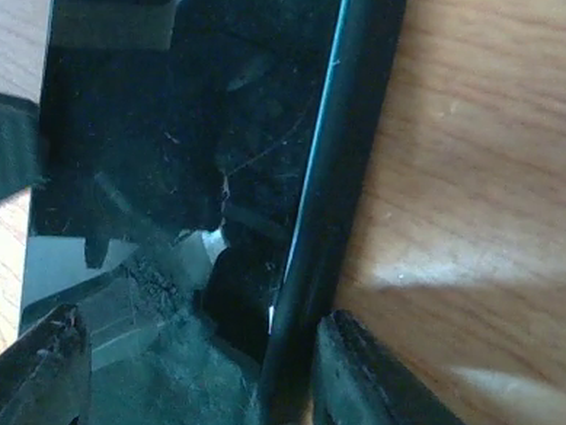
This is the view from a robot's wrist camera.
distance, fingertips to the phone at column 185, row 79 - 4.3 cm
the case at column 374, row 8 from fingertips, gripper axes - right 2.3 cm, up 5.2 cm and forward 0.9 cm
